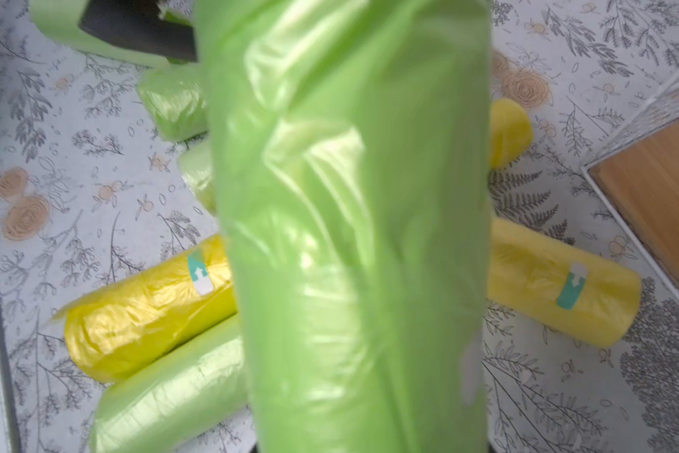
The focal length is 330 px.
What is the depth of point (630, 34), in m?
0.331
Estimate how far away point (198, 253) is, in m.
0.211
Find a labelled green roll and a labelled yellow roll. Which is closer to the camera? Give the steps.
Labelled green roll: at (168, 86), depth ~ 26.6 cm
Labelled yellow roll: at (561, 284), depth ~ 20.1 cm
Comparison: 20.1 < 26.6
Closer: labelled yellow roll
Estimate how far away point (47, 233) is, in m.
0.273
